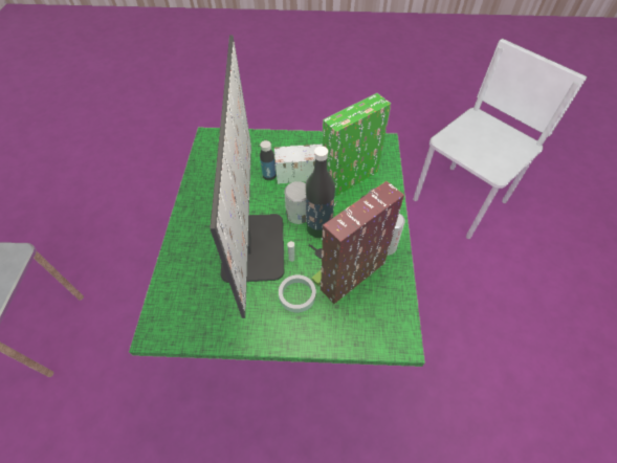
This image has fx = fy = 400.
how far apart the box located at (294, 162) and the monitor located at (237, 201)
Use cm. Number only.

41

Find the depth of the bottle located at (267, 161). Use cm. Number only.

121

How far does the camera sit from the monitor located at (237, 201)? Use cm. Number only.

83

